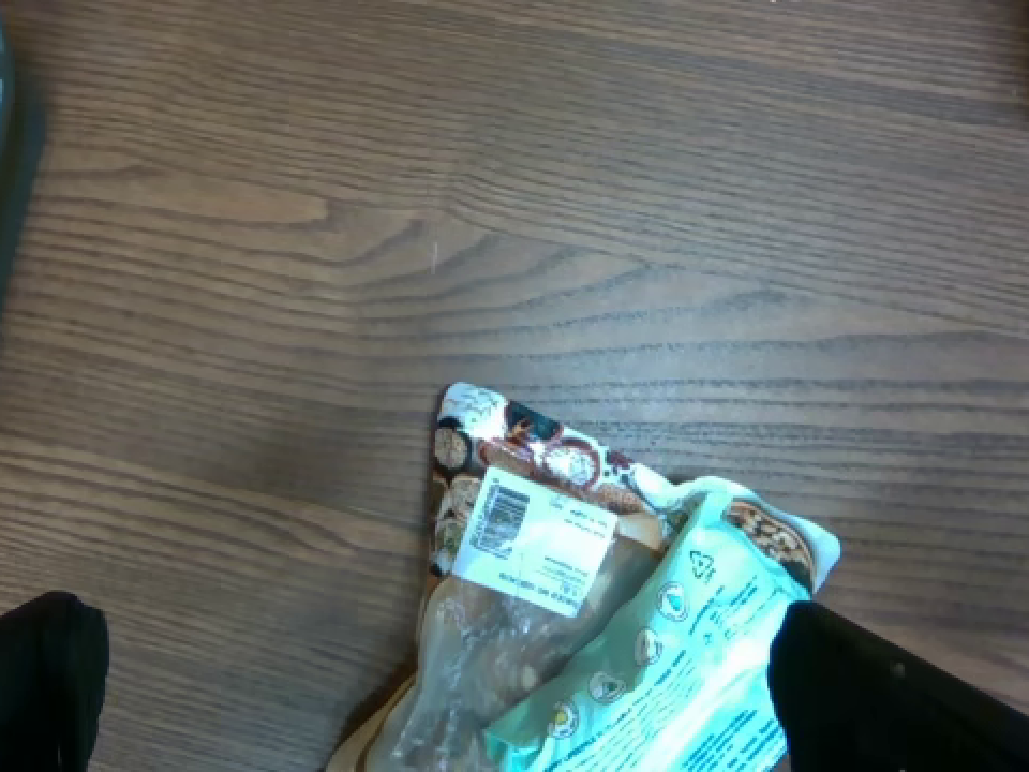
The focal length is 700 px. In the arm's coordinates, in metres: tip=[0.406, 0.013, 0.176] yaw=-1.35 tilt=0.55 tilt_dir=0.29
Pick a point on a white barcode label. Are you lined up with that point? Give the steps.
White barcode label: pixel (539, 535)
Spot straight below the gripper: (444, 524)
Error right in the picture ≈ 0.033 m
Error up in the picture ≈ -0.003 m
Picture right, in the arm's axes = (cos(yaw), sin(yaw)) = (cos(-1.35), sin(-1.35)) = (0.219, -0.976)
Picture up, in the arm's axes = (-sin(yaw), cos(yaw)) = (0.976, 0.219)
Move = error right × picture right + error up × picture up = 0.033 × (0.219, -0.976) + (-0.003) × (0.976, 0.219) = (0.004, -0.033) m
Target = tip + move = (0.406, 0.013) + (0.004, -0.033) = (0.410, -0.020) m
Distance to move = √(0.004² + (-0.033)²) = 0.033 m
Lined up (within 0.02 m)? 0.033 ≥ 0.02, so no
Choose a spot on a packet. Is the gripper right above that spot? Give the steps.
Packet: pixel (620, 577)
Spot straight below the gripper: (444, 524)
Error right in the picture ≈ 0.062 m
Error up in the picture ≈ -0.018 m
Picture right, in the arm's axes = (cos(yaw), sin(yaw)) = (cos(-1.35), sin(-1.35)) = (0.219, -0.976)
Picture up, in the arm's axes = (-sin(yaw), cos(yaw)) = (0.976, 0.219)
Move = error right × picture right + error up × picture up = 0.062 × (0.219, -0.976) + (-0.018) × (0.976, 0.219) = (-0.004, -0.064) m
Target = tip + move = (0.406, 0.013) + (-0.004, -0.064) = (0.402, -0.051) m
Distance to move = √((-0.004)² + (-0.064)²) = 0.064 m
Lined up (within 0.02 m)? 0.064 ≥ 0.02, so no
